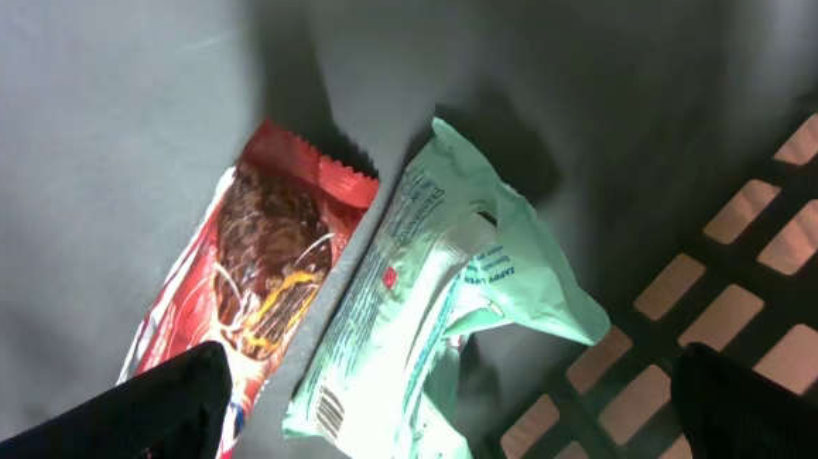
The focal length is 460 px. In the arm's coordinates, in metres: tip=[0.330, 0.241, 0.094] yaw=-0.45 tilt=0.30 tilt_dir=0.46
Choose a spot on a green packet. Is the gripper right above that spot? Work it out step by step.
Green packet: at (461, 276)
Spot straight below the gripper: (425, 307)
Error right in the picture ~ 0.009 m
Error up in the picture ~ 0.010 m
Picture right, in the arm's axes = (cos(yaw), sin(yaw)) = (cos(-0.45), sin(-0.45)) = (0.900, -0.435)
Picture up, in the arm's axes = (-sin(yaw), cos(yaw)) = (0.435, 0.900)
Move = error right * picture right + error up * picture up = 0.009 * (0.900, -0.435) + 0.010 * (0.435, 0.900) = (0.012, 0.005) m
Goal = tip + move = (0.330, 0.241) + (0.012, 0.005) = (0.342, 0.246) m
Length of the move = sqrt(0.012**2 + 0.005**2) = 0.013 m
Lined up (within 0.02 m)? 0.013 < 0.02, so yes
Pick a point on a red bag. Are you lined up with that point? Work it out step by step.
Red bag: at (291, 202)
Spot straight below the gripper: (425, 307)
Error right in the picture ~ -0.036 m
Error up in the picture ~ 0.025 m
Picture right, in the arm's axes = (cos(yaw), sin(yaw)) = (cos(-0.45), sin(-0.45)) = (0.900, -0.435)
Picture up, in the arm's axes = (-sin(yaw), cos(yaw)) = (0.435, 0.900)
Move = error right * picture right + error up * picture up = -0.036 * (0.900, -0.435) + 0.025 * (0.435, 0.900) = (-0.022, 0.038) m
Goal = tip + move = (0.330, 0.241) + (-0.022, 0.038) = (0.308, 0.279) m
Length of the move = sqrt((-0.022)**2 + 0.038**2) = 0.044 m
Lined up (within 0.02 m)? 0.044 >= 0.02, so no
